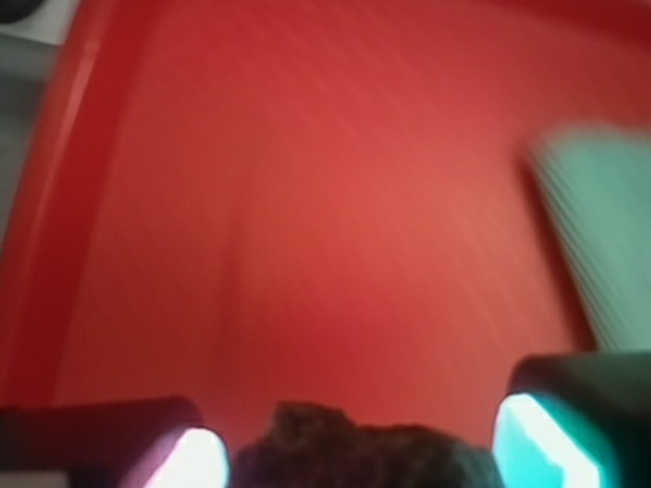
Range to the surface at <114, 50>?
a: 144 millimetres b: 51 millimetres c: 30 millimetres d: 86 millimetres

a

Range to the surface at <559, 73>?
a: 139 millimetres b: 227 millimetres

a

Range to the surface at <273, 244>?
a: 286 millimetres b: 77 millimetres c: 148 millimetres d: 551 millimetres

c

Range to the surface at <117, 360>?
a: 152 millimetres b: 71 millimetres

a

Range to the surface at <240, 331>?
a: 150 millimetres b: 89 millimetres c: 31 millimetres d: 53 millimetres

a

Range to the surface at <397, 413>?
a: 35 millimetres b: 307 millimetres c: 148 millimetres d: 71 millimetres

c

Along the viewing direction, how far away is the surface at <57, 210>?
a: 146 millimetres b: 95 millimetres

a

